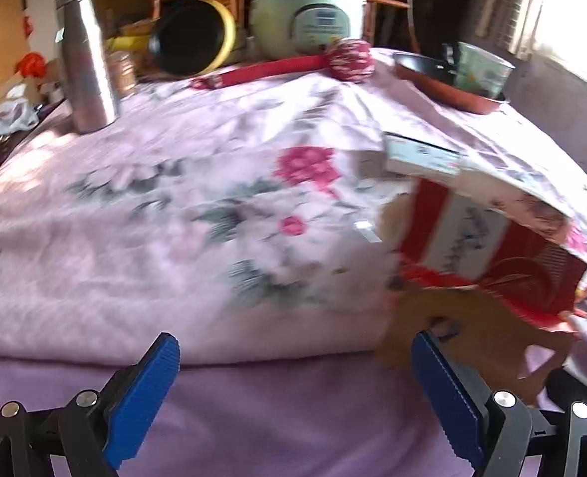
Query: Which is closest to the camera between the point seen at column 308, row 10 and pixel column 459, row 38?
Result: The point seen at column 308, row 10.
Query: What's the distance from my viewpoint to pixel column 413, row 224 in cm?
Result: 13.4 cm.
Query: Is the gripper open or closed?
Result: The gripper is open, with its two fingers apart.
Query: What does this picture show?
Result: A robot gripper's two black and blue fingers reach toward a table with a floral cloth, with a red and white packet and a brown piece on the right and a metal bottle and other items toward the back.
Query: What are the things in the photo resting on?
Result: A pale pink floral tablecloth
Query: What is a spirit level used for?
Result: It is used to check whether a surface is perfectly horizontal or vertical.
